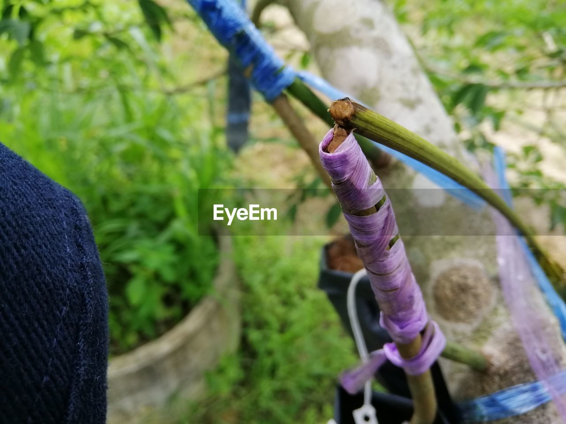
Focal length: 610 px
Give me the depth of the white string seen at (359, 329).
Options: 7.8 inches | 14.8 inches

14.8 inches

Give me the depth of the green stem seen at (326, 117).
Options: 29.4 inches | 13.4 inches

13.4 inches

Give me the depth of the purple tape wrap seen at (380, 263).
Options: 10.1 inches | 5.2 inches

10.1 inches

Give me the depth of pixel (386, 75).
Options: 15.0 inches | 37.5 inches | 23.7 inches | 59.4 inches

15.0 inches

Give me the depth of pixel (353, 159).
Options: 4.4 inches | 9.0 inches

9.0 inches

